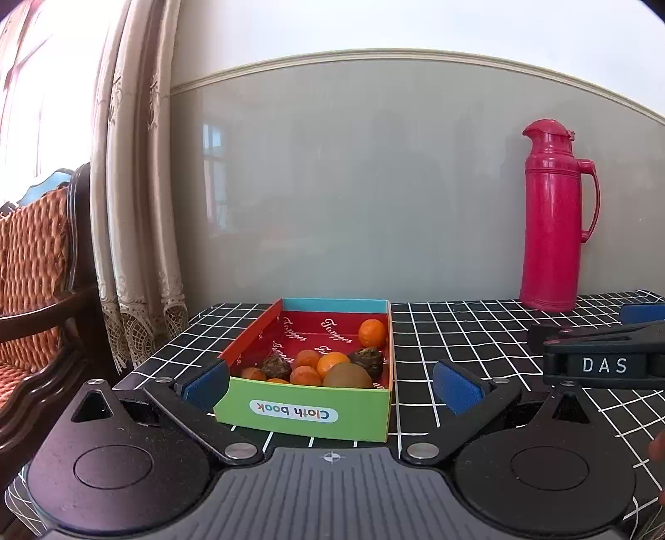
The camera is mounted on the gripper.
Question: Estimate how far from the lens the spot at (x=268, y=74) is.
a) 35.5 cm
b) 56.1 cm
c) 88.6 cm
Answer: b

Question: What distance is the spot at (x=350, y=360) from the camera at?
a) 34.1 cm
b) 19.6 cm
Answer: a

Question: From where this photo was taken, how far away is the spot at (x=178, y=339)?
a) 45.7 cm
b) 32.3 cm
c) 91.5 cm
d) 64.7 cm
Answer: a

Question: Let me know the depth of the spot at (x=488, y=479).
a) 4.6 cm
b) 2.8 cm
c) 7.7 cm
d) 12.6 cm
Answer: a

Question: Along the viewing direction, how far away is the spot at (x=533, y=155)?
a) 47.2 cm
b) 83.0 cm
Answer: a

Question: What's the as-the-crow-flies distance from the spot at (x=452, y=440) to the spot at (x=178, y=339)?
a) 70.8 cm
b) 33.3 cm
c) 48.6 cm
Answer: c

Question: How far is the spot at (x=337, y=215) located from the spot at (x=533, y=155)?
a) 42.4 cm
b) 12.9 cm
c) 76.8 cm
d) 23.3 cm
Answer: a

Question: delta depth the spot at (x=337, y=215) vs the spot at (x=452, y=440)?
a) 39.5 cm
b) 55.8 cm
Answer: b

